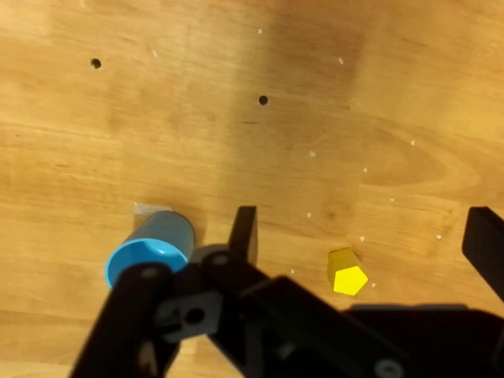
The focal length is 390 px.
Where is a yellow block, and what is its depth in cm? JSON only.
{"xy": [347, 274], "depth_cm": 44.9}
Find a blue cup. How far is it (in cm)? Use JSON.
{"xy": [167, 236], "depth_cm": 37.1}
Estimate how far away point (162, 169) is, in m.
0.414
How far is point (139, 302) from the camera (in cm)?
9.3
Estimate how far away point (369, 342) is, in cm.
7.3
